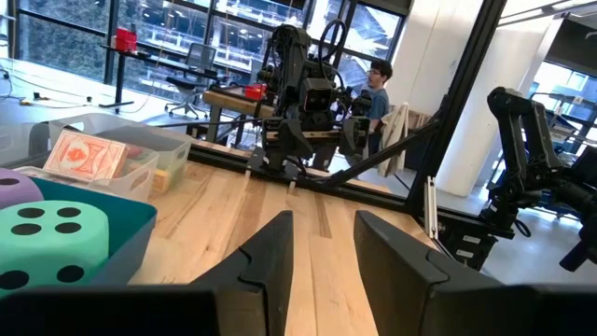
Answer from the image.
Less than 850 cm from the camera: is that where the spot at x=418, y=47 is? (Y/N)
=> Y
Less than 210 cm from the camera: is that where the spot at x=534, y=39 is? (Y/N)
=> N
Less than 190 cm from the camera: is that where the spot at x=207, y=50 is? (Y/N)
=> N
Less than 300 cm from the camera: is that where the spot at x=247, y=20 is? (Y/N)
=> N
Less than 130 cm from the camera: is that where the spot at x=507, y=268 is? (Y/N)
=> N
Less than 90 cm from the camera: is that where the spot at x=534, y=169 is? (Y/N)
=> Y
